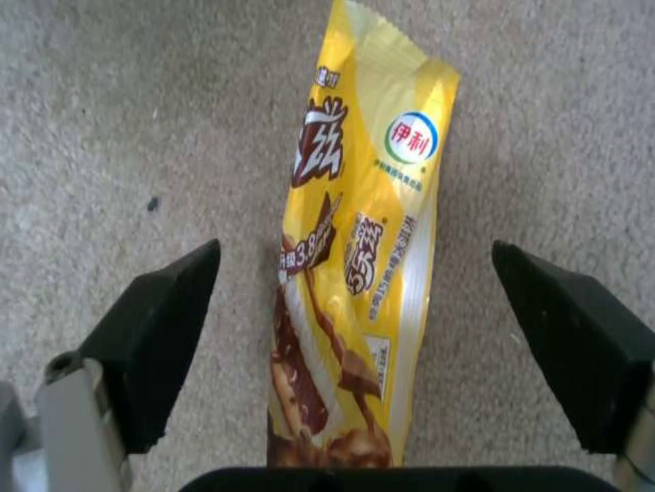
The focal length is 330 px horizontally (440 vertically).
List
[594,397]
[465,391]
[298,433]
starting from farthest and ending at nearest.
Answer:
[465,391]
[298,433]
[594,397]

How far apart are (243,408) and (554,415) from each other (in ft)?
0.488

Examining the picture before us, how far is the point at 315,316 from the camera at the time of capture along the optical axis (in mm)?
123

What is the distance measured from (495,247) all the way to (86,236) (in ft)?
0.598

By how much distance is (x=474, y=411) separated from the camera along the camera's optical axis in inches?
6.24

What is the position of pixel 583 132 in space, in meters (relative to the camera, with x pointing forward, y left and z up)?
(0.164, -0.126, 0.041)

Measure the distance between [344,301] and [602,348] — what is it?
7.7cm

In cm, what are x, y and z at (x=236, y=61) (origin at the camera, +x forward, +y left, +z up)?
(16.1, 4.5, 6.6)

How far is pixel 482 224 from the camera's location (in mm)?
162

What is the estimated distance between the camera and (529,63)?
16.4 cm

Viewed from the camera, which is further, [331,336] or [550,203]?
[550,203]

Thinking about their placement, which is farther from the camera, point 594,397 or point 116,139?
point 116,139

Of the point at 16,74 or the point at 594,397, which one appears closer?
the point at 594,397

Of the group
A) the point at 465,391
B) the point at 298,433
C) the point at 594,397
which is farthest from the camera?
the point at 465,391

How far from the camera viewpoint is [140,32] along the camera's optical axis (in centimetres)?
16.0

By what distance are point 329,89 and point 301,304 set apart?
59mm

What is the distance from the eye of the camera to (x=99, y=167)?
0.160 meters

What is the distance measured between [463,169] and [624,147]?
80mm

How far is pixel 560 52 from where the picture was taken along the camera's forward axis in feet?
0.536

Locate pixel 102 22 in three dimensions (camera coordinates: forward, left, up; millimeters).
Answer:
(161, 110, 81)

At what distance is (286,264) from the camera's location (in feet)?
0.395

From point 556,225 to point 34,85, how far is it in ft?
0.852

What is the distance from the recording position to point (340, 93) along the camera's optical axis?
12.5 centimetres
